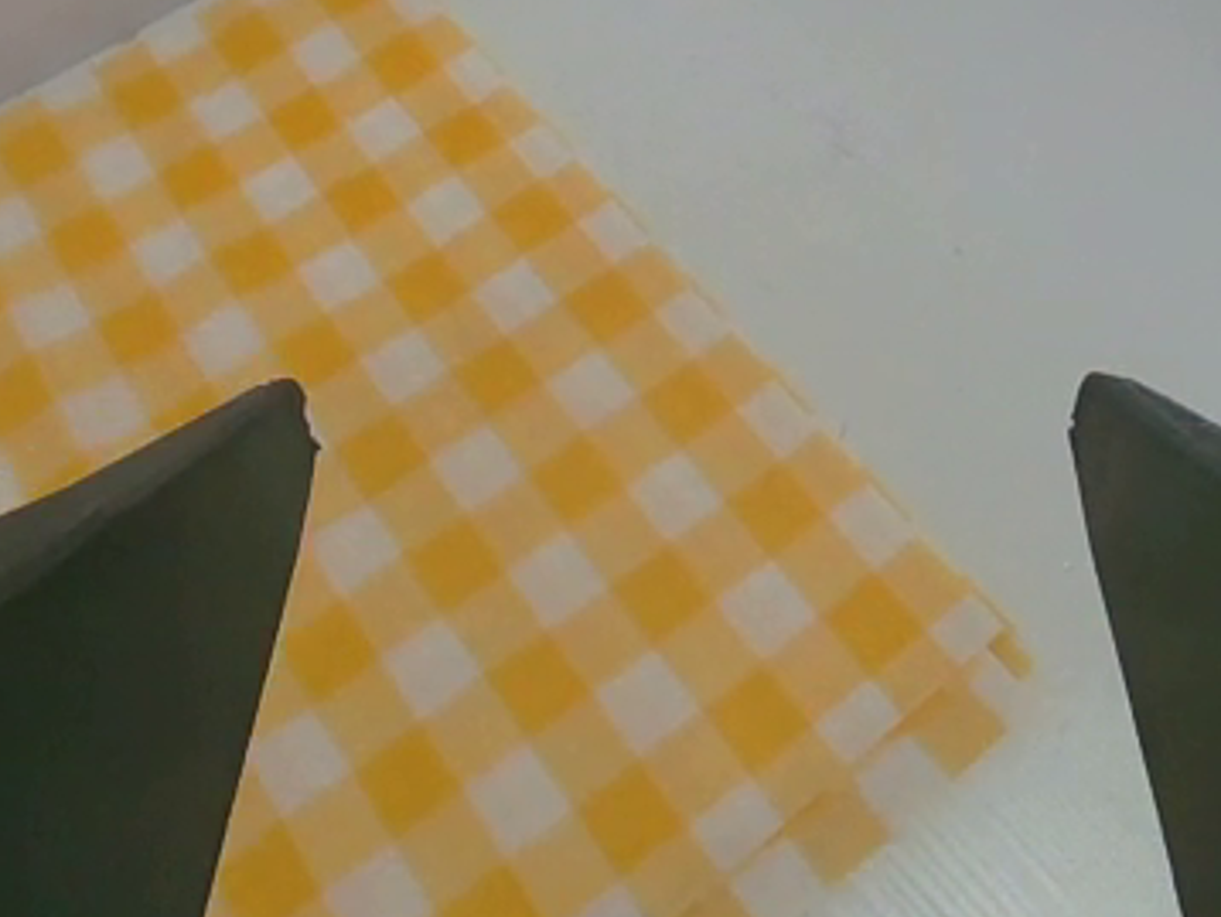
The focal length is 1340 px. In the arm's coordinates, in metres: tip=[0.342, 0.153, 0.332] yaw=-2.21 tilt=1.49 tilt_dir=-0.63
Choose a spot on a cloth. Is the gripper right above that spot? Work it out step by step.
Cloth: at (622, 669)
Where the gripper would land: (746, 901)
Error right in the image ~ -0.040 m
Error up in the image ~ 0.071 m
Image right, in the arm's axes = (cos(yaw), sin(yaw)) = (cos(-2.21), sin(-2.21)) = (-0.597, -0.803)
Image up, in the arm's axes = (-sin(yaw), cos(yaw)) = (0.803, -0.597)
Move = error right * image right + error up * image up = -0.040 * (-0.597, -0.803) + 0.071 * (0.803, -0.597) = (0.081, -0.010) m
New position = tip + move = (0.342, 0.153) + (0.081, -0.010) = (0.423, 0.143) m
Length of the move = sqrt(0.081**2 + (-0.010)**2) = 0.082 m
Lined up (within 0.02 m)? 0.082 >= 0.02, so no
